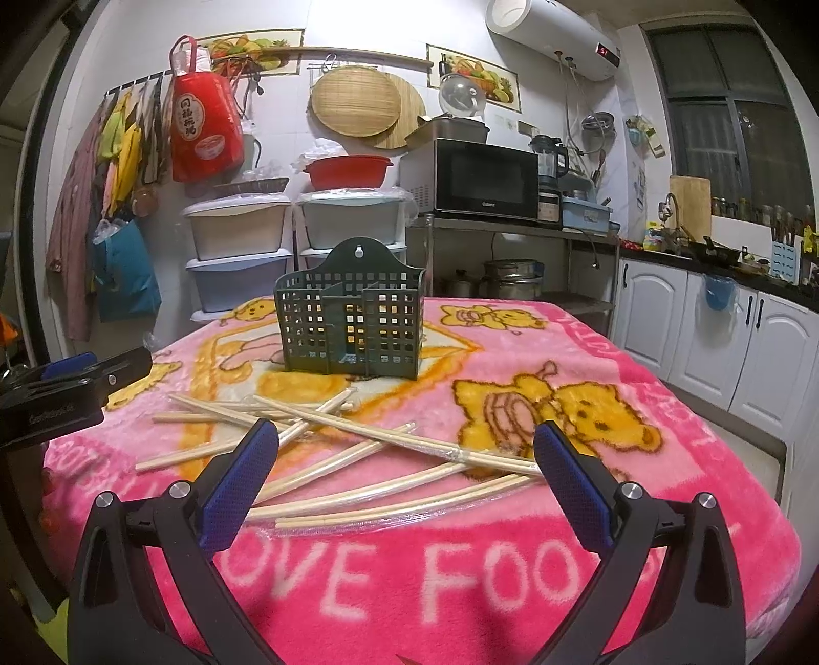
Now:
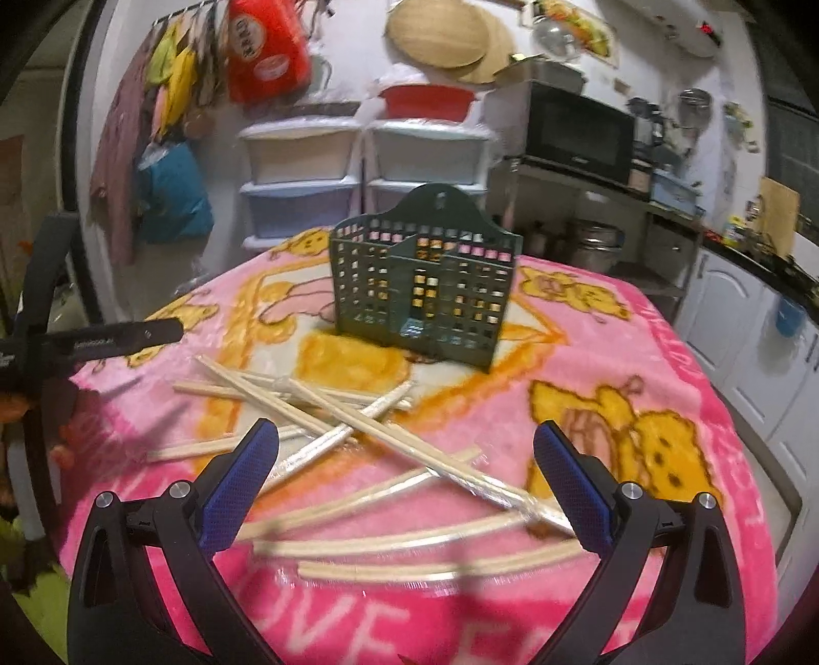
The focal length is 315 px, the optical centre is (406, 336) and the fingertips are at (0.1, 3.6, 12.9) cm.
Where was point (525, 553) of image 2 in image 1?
[469, 488]
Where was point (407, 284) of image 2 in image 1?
[339, 318]
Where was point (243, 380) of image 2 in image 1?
[216, 406]
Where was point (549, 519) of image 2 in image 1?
[482, 461]
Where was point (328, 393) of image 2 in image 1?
[287, 404]
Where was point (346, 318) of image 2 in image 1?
[294, 357]
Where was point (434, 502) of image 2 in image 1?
[383, 464]
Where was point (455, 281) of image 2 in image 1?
[377, 308]
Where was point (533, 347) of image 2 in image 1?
[453, 358]
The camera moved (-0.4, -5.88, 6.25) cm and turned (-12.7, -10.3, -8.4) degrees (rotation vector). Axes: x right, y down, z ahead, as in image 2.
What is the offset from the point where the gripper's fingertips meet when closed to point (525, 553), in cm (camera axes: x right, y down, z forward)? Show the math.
In image 1: (469, 488)
Lens distortion: too large to triangulate
Depth ~ 14.0 cm
Right of the camera ~ 6.9 cm
Down from the camera ~ 12.5 cm
Offset = (right, down, depth) - fingertips = (6.9, 12.5, 14.0) - (0.1, 3.6, 12.9) = (6.8, 8.9, 1.1) cm
Between the fingers? no
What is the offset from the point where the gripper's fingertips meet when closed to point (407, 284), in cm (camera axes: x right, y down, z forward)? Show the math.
In image 1: (339, 318)
Lens distortion: small
Without the rotation = (339, 318) rotated by (12.7, 10.3, 8.4) degrees = (404, 241)
Shift in y = 241 - 284 = -43 px
Pixels from centre = 241 - 336 = -95 px
Depth = (focal length * move down - pixels from centre * move ahead) / shift = (315 * (-5.88) - (-95) * 6.25) / (-43) = (-1852.2 - (-593.75)) / (-43) = -1258.45 / (-43) = 29.3 cm
Right of the camera = (x - centre x) * depth / focal length = (407 - 406) * 29.3 / 315 = 0.1 cm
Down from the camera = (y - centre y) * depth / focal length = (284 - 336) * 29.3 / 315 = -4.8 cm
Offset = (right, down, depth) - fingertips = (0.1, -4.8, 29.3) - (0.1, 3.6, 12.9) = (0.0, -8.4, 16.4) cm
Between the fingers? no
